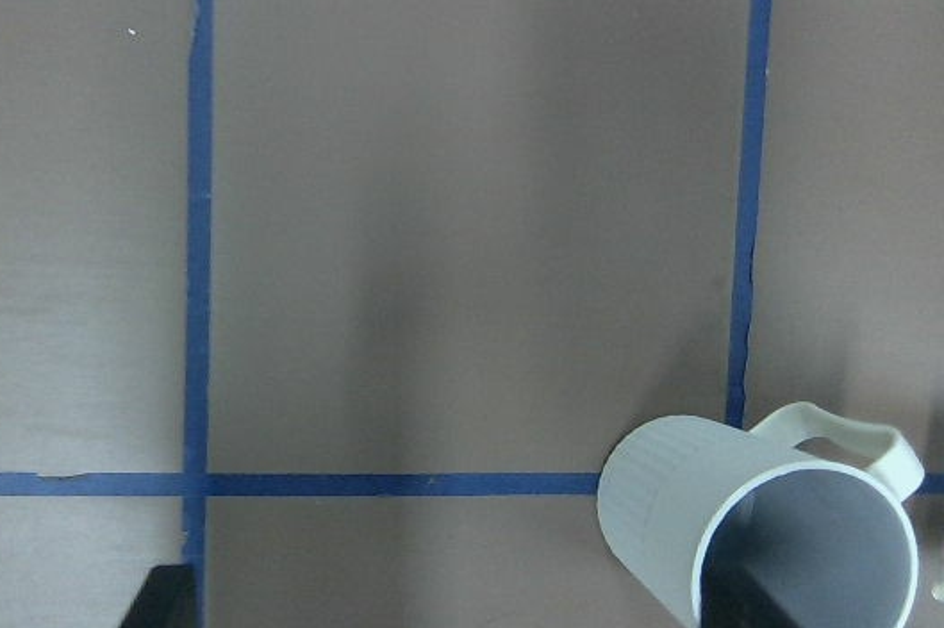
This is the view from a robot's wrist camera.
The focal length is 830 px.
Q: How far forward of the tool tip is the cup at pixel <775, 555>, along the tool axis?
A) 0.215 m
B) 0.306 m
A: A
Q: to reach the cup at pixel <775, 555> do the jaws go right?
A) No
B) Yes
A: B
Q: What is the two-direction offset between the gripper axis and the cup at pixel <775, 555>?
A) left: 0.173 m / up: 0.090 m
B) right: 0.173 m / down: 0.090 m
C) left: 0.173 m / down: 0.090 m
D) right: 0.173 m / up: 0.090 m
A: B
